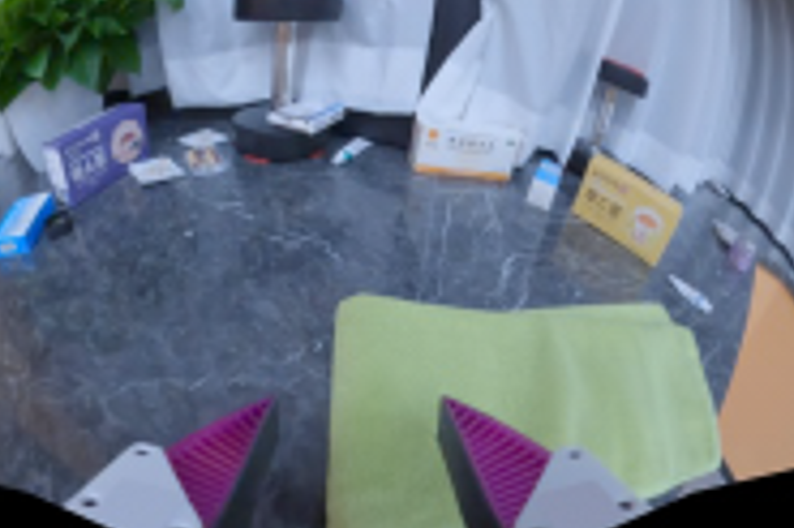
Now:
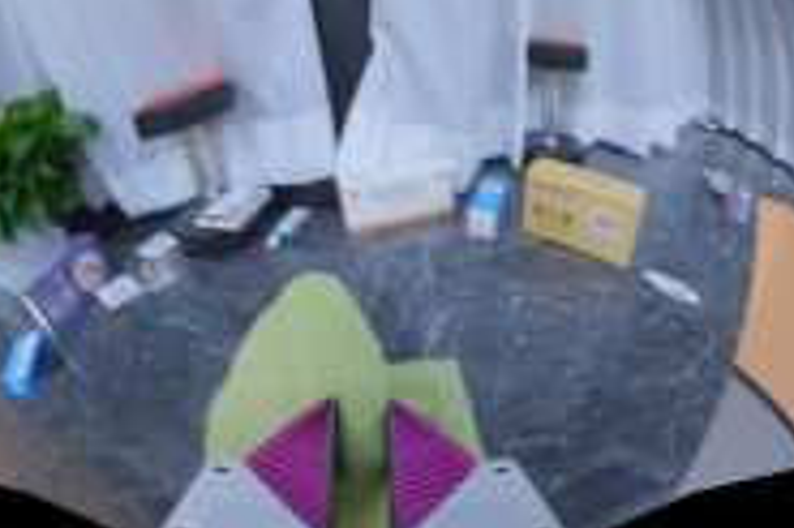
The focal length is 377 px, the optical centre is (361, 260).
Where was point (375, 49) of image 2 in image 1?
[482, 16]
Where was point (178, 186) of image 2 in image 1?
[240, 86]
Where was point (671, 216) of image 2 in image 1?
[687, 244]
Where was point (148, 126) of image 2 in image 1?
[249, 7]
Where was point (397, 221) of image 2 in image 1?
[461, 172]
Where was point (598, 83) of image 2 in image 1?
[644, 116]
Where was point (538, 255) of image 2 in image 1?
[585, 234]
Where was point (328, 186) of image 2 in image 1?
[404, 122]
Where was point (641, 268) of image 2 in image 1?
[666, 272]
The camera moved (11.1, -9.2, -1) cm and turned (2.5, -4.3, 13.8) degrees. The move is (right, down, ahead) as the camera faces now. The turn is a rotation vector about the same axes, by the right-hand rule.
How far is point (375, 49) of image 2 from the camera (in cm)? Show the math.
Same point in image 1: (482, 16)
Lens distortion: too large to triangulate
Depth ≈ 48.9 cm
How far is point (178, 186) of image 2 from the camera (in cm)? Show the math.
Same point in image 1: (240, 86)
Lens distortion: too large to triangulate
Depth ≈ 64.9 cm
